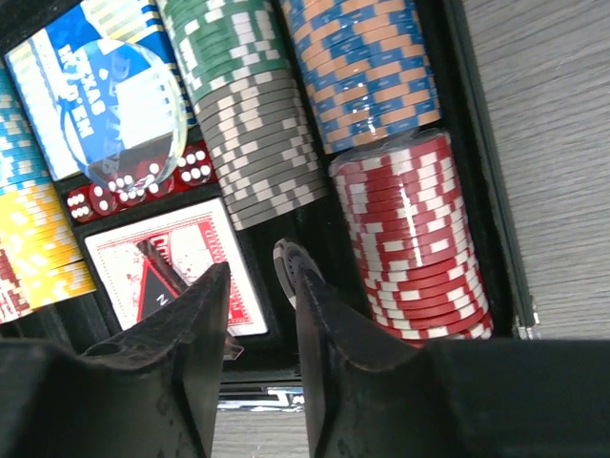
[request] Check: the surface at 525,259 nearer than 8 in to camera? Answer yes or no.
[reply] yes
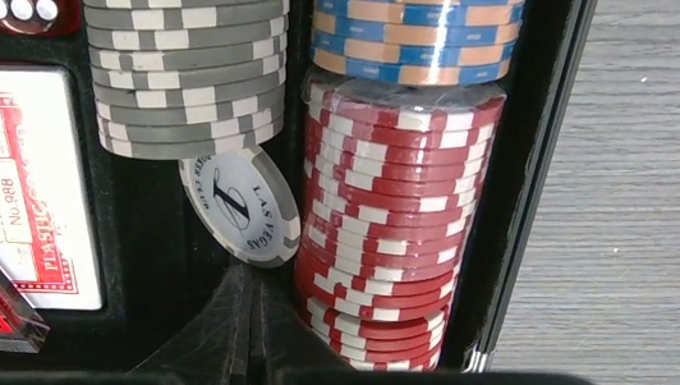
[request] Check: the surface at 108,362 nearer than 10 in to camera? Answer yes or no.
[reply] yes
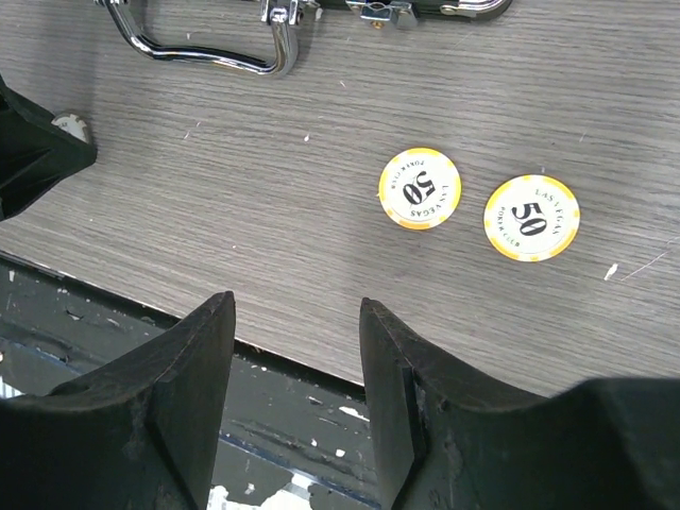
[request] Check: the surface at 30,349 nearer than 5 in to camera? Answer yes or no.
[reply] no
